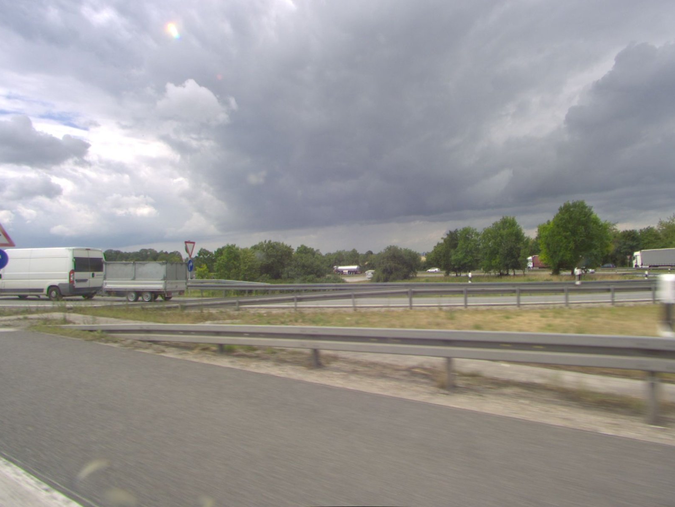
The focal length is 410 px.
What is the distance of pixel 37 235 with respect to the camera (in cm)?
1517

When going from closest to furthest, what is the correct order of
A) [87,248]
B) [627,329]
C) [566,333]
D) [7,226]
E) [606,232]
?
1. [566,333]
2. [627,329]
3. [7,226]
4. [87,248]
5. [606,232]

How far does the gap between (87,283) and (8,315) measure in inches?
270

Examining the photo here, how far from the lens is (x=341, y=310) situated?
47.3 feet

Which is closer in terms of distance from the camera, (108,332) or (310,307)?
(108,332)

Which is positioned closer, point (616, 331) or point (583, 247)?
point (616, 331)

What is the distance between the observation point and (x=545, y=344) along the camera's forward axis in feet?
26.4

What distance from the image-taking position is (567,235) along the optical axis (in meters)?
64.5

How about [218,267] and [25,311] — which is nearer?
[25,311]

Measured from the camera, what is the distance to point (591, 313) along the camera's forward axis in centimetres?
1285

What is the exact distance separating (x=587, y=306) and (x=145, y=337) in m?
14.9

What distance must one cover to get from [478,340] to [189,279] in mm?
14892

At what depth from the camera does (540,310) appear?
1386cm

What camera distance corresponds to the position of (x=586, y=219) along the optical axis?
63.9 m

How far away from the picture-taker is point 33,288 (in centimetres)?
2004

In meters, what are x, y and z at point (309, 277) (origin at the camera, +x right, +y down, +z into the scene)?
(-4.72, 3.98, 72.08)

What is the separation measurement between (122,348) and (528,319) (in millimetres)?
10329

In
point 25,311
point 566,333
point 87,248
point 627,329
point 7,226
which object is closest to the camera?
point 566,333

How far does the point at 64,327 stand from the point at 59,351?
281 centimetres

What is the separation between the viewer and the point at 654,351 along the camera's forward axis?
718cm

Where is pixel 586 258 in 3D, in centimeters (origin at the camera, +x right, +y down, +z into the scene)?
(4025, 73, 6498)

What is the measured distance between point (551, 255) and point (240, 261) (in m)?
54.9

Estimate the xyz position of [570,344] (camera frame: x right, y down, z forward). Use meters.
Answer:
(4.71, 1.76, 8.14)
